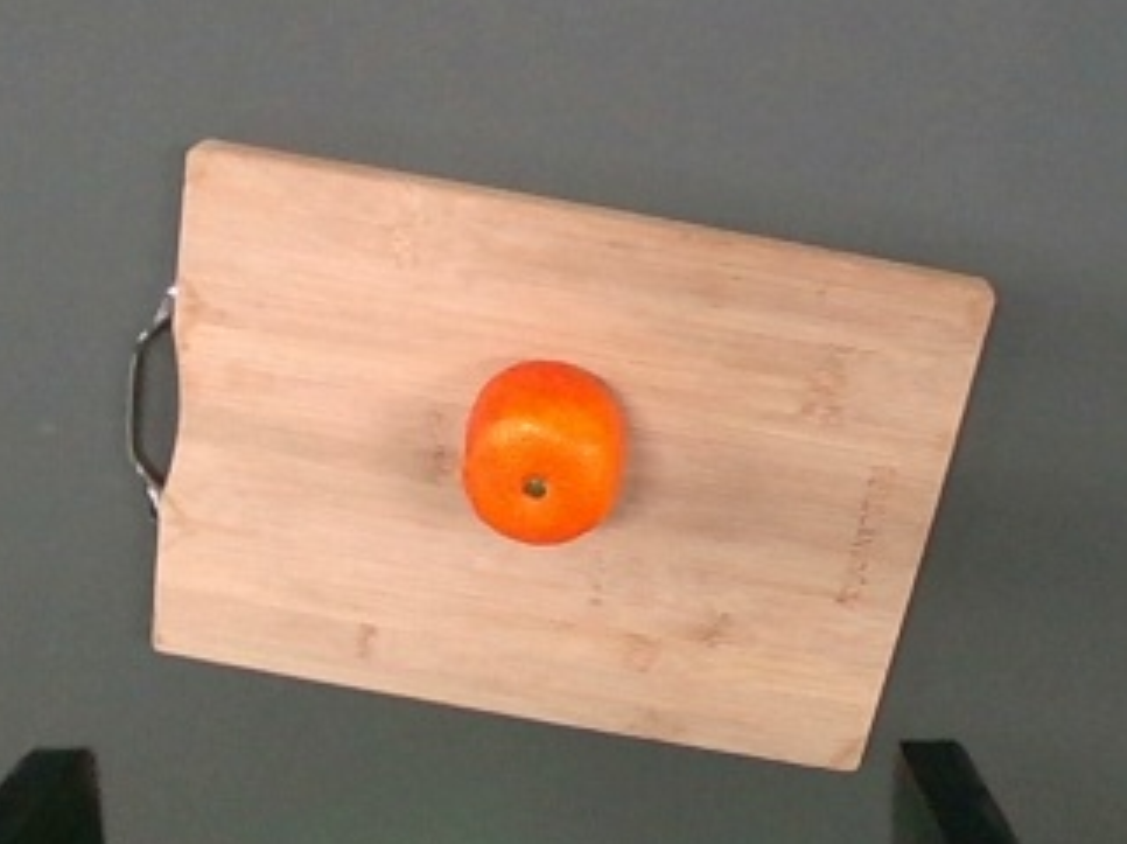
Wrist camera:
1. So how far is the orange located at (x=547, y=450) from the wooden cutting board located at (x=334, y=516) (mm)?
131mm.
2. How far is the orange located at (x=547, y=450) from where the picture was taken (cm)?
51cm.
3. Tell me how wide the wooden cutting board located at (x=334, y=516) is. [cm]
32cm.
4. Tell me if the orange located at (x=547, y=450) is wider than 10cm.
No.
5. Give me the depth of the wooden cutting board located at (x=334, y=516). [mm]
592mm.
